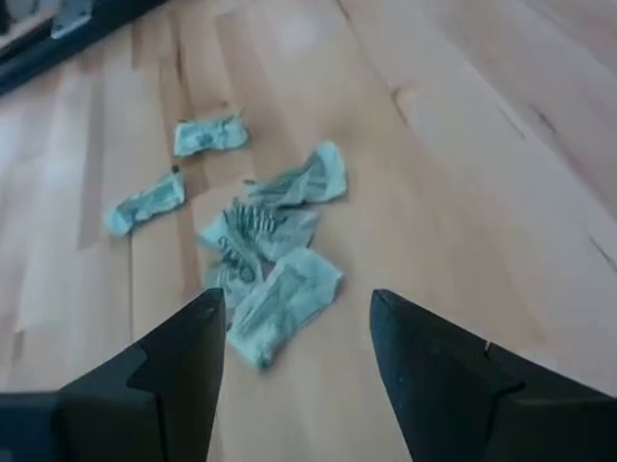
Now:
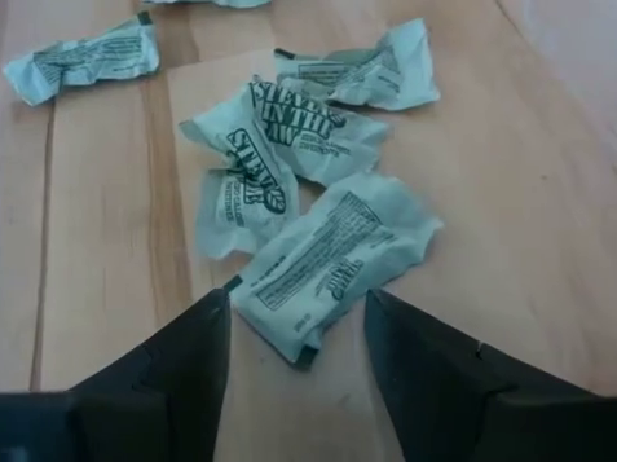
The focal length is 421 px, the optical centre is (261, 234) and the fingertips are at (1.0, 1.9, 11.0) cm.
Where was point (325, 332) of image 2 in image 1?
[276, 353]
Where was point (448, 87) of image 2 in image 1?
[358, 177]
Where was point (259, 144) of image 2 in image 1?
[234, 243]
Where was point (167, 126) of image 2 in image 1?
[192, 235]
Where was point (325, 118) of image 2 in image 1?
[271, 220]
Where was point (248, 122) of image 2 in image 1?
[227, 231]
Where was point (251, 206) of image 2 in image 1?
[233, 280]
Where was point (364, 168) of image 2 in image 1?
[301, 244]
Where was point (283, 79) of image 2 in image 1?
[251, 197]
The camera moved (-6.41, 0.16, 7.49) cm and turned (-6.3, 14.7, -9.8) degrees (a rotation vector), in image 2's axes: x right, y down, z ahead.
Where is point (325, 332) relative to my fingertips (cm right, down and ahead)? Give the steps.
Match in image 1: (276, 353)
Lens distortion: small
With the camera's turn undone = (276, 353) rotated by (6.3, -14.7, 9.8) degrees = (151, 299)
Shift in x = 151 - 325 = -174 px
Pixels from centre = 151 - 261 = -110 px
Depth = (focal length × move right - pixels from centre × move ahead) / shift = (421 × (-6.41) - (-110) × 7.49) / (-174) = (-2698.61 - (-823.9)) / (-174) = -1874.71 / (-174) = 10.8 cm
Right of the camera = (x - centre x) × depth / focal length = (325 - 261) × 10.8 / 421 = 1.6 cm
Down from the camera = (y - centre y) × depth / focal length = (332 - 234) × 10.8 / 421 = 2.5 cm
From the fingertips = (right, down, depth) - fingertips = (1.6, 2.5, 10.8) - (1.0, 1.9, 11.0) = (0.6, 0.6, -0.2) cm
Would the fingertips close on that exact spot? yes
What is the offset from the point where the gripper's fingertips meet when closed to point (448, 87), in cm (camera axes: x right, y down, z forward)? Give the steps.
Match in image 1: (358, 177)
Lens distortion: small
With the camera's turn undone = (358, 177) rotated by (6.3, -14.7, 9.8) degrees = (262, 139)
Shift in x = 262 - 448 = -186 px
Pixels from centre = 262 - 261 = 1 px
Depth = (focal length × move right - pixels from centre × move ahead) / shift = (421 × (-6.41) - 1 × 7.49) / (-186) = (-2698.61 - 7.49) / (-186) = -2706.1 / (-186) = 14.5 cm
Right of the camera = (x - centre x) × depth / focal length = (448 - 261) × 14.5 / 421 = 6.4 cm
Down from the camera = (y - centre y) × depth / focal length = (87 - 234) × 14.5 / 421 = -5.1 cm
From the fingertips = (right, down, depth) - fingertips = (6.4, -5.1, 14.5) - (1.0, 1.9, 11.0) = (5.4, -7.0, 3.5) cm
Would the fingertips close on that exact spot? no
